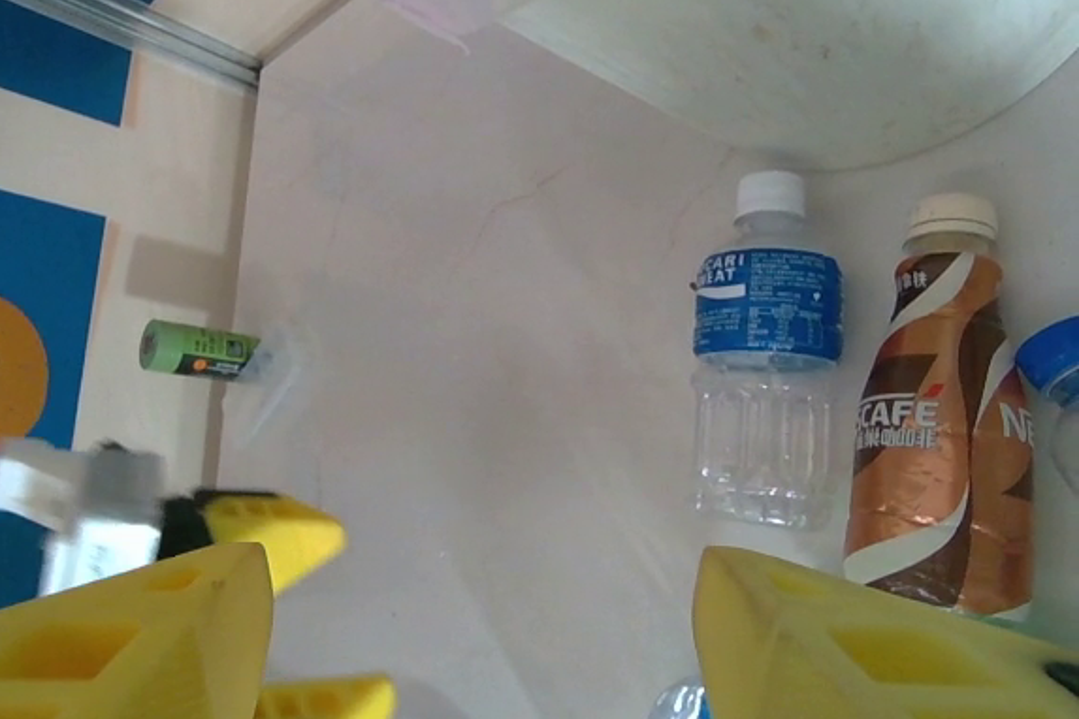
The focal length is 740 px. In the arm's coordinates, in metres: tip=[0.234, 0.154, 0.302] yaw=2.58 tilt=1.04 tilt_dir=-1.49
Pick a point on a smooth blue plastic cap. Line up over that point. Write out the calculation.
Smooth blue plastic cap: pixel (1047, 354)
Spot straight below the gripper: (967, 556)
Offset right in the image ≈ 0.031 m
Offset up in the image ≈ 0.069 m
Image right, in the arm's axes = (cos(yaw), sin(yaw)) = (cos(2.58), sin(2.58)) = (-0.846, 0.533)
Image up, in the arm's axes = (-sin(yaw), cos(yaw)) = (-0.533, -0.846)
Move = offset right × image right + offset up × image up = 0.031 × (-0.846, 0.533) + 0.069 × (-0.533, -0.846) = (-0.063, -0.042) m
Target = tip + move = (0.234, 0.154) + (-0.063, -0.042) = (0.171, 0.112) m
Length of the move = √((-0.063)² + (-0.042)²) = 0.076 m
Lined up to begin with (within 0.02 m)? 0.076 ≥ 0.02, so no
